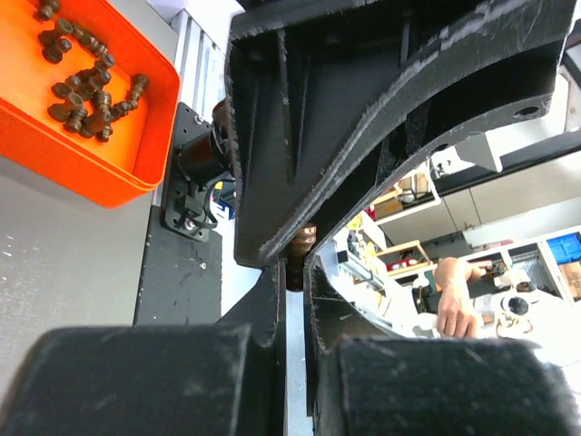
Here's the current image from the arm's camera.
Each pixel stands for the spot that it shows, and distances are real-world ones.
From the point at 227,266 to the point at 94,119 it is 0.234 meters.
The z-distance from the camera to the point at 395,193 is 4.026 meters.
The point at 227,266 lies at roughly 0.476 meters from the camera.
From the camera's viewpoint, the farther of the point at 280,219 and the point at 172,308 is the point at 172,308.
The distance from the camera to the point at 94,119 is 0.338 meters.
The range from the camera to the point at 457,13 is 0.088 meters.
